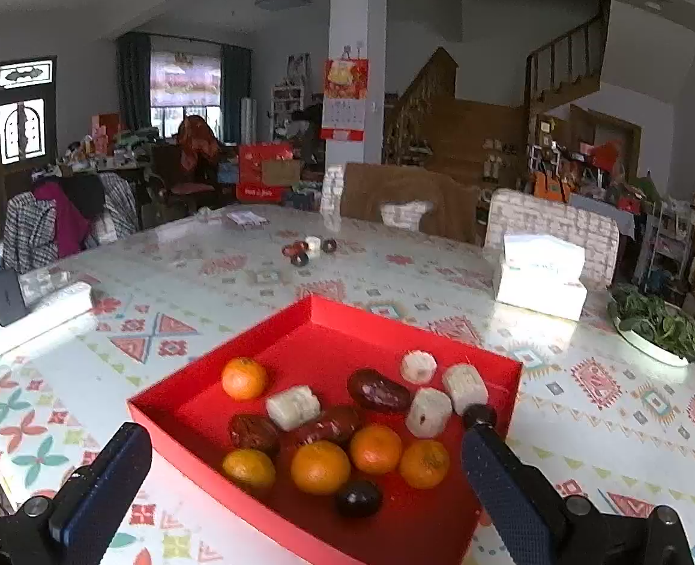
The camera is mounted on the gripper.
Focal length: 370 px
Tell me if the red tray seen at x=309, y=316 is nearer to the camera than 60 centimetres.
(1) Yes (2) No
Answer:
1
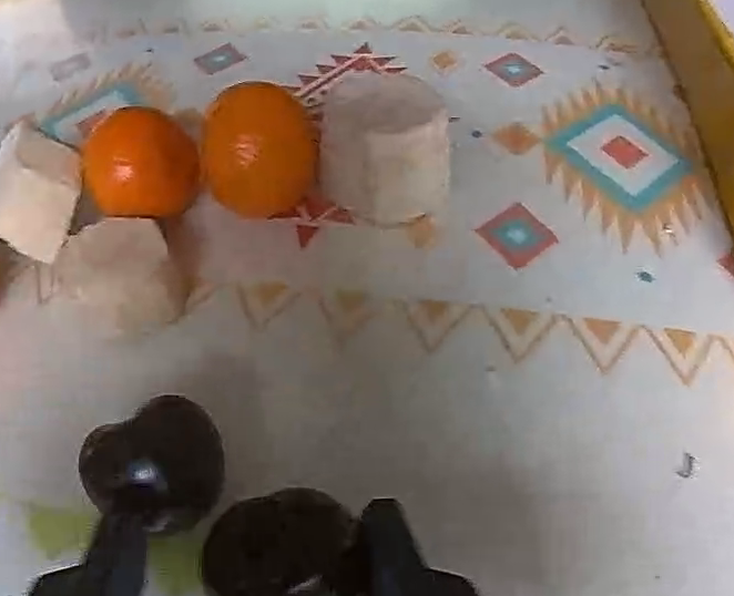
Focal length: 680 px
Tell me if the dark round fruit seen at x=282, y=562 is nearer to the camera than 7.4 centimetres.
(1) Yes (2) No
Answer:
2
